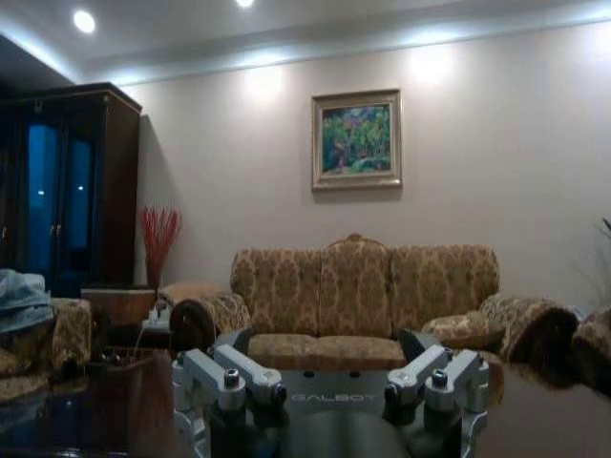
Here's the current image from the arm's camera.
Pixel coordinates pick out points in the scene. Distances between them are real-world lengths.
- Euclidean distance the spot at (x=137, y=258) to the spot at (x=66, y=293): 0.63 metres
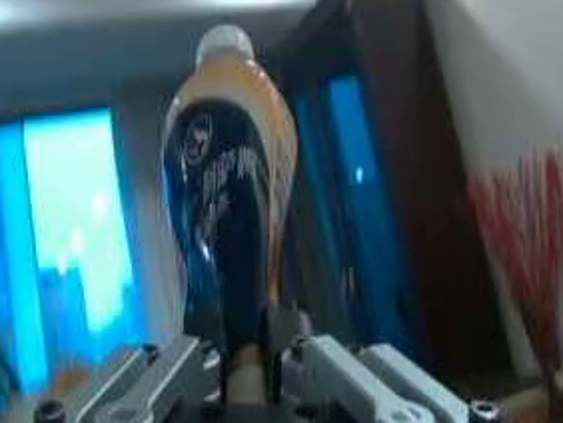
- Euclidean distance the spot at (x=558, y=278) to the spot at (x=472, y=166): 0.53 metres
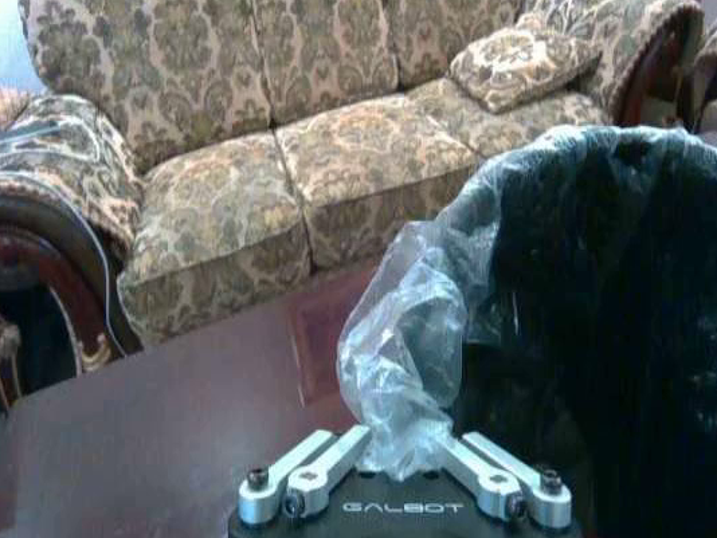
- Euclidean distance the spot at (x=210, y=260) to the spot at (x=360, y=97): 0.89 metres
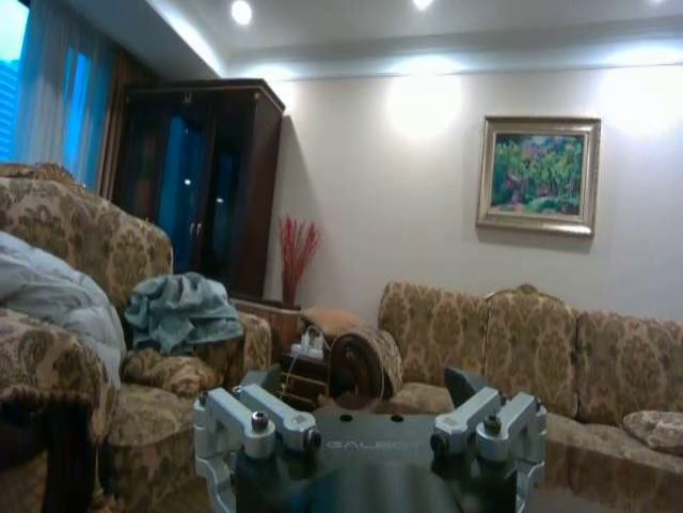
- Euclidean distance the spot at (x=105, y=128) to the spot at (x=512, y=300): 3.89 metres
